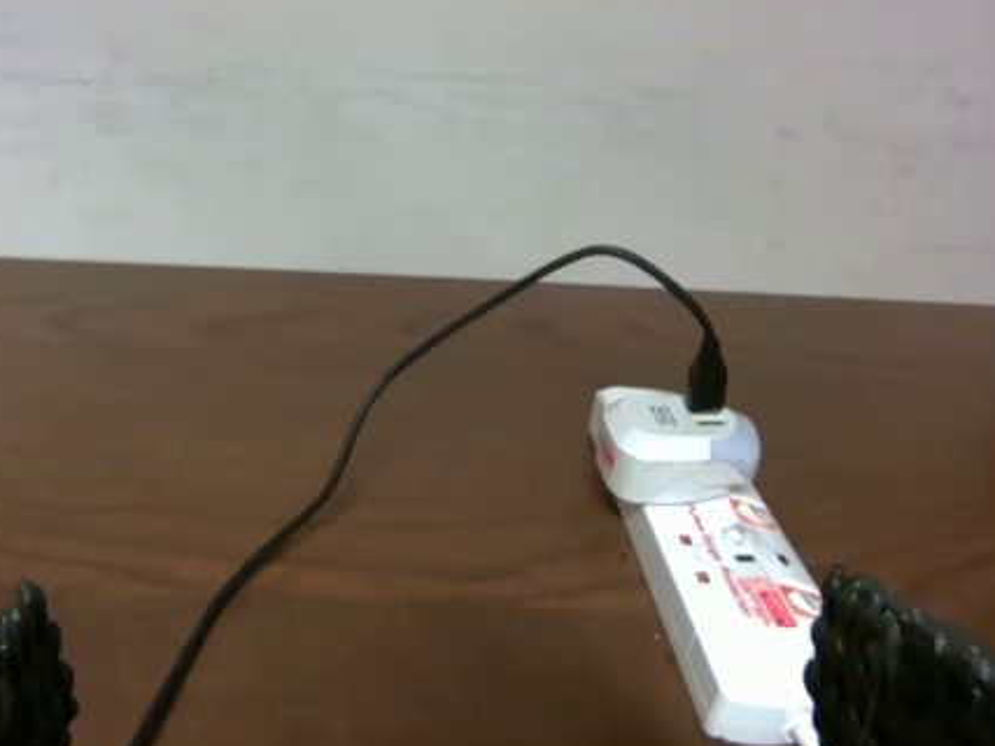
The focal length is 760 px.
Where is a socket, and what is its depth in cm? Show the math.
Pixel: (737, 593)
Edges: (700, 502), (792, 739)
Size in the image = sqrt((792 - 700)^2 + (739 - 502)^2) = 254 px
Real size: about 10.6 cm
Distance from the camera = focal length * real size / size in the image = 760 * 10.6 / 254 = 31.7 cm
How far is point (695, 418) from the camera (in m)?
0.344
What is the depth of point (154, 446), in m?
0.409
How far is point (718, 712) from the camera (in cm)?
26.5
